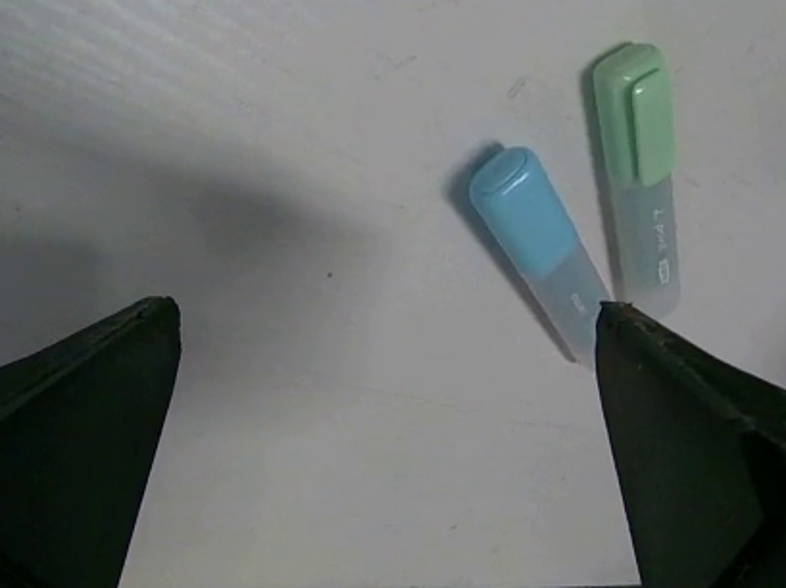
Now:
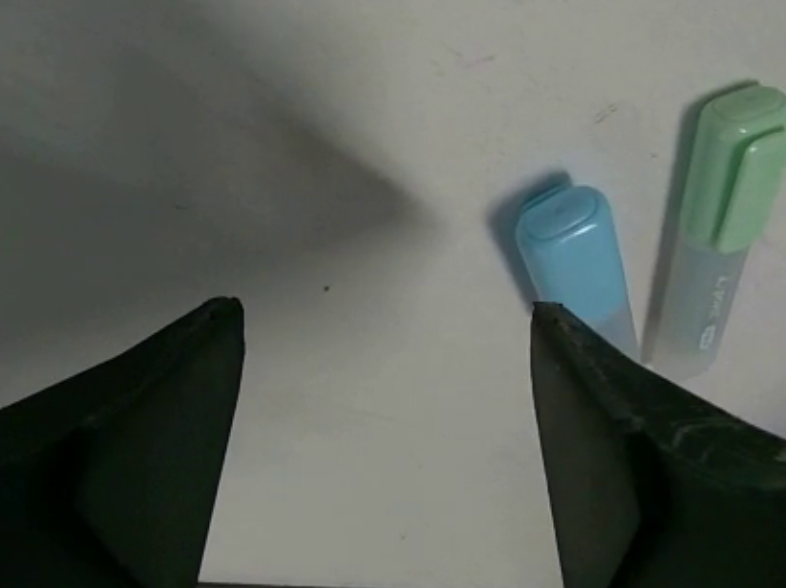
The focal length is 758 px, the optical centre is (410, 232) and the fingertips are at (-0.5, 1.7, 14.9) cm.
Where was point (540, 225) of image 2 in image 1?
[486, 182]
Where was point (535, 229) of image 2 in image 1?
[482, 187]
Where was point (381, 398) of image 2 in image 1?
[393, 375]
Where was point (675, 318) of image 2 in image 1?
[632, 258]
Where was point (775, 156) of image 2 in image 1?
[660, 95]
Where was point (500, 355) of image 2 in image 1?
[491, 310]
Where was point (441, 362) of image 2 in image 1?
[439, 330]
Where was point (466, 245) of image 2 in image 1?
[432, 216]
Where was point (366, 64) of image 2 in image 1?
[318, 78]
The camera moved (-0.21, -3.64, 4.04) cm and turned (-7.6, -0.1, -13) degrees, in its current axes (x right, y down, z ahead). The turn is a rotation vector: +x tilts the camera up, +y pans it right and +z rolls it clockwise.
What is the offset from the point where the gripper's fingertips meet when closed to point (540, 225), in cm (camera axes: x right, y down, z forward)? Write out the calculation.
In image 1: (486, 182)
Lens distortion: small
With the camera's turn undone = (486, 182) rotated by (7.6, 0.1, 13) degrees = (510, 99)
Shift in y = 99 − 225 = -126 px
Pixels from centre = 99 − 232 = -133 px
Depth = (focal length × move down − pixels from centre × move ahead) ÷ shift = (758 × (-3.64) − (-133) × 4.04) ÷ (-126) = (-2759.12 − (-537.32)) ÷ (-126) = -2221.8 ÷ (-126) = 17.6 cm
Right of the camera = (x − centre x) × depth ÷ focal length = (540 − 410) × 17.6 ÷ 758 = 3.0 cm
Down from the camera = (y − centre y) × depth ÷ focal length = (225 − 232) × 17.6 ÷ 758 = -0.2 cm
Offset = (right, down, depth) − fingertips = (3.0, -0.2, 17.6) − (-0.5, 1.7, 14.9) = (3.5, -1.9, 2.7) cm
If I closed now, would that point be between the fingertips? no
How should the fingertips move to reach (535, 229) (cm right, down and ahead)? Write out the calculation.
In image 1: (482, 187)
Lens distortion: small
With the camera's turn undone = (482, 187) rotated by (7.6, 0.1, 13) degrees = (504, 103)
Shift in y = 103 − 229 = -126 px
Pixels from centre = 103 − 232 = -129 px
Depth = (focal length × move down − pixels from centre × move ahead) ÷ shift = (758 × (-3.64) − (-129) × 4.04) ÷ (-126) = (-2759.12 − (-521.16)) ÷ (-126) = -2237.96 ÷ (-126) = 17.8 cm
Right of the camera = (x − centre x) × depth ÷ focal length = (535 − 410) × 17.8 ÷ 758 = 2.9 cm
Down from the camera = (y − centre y) × depth ÷ focal length = (229 − 232) × 17.8 ÷ 758 = -0.1 cm
Offset = (right, down, depth) − fingertips = (2.9, -0.1, 17.8) − (-0.5, 1.7, 14.9) = (3.4, -1.8, 2.9) cm
If I closed now, would that point be between the fingertips? no
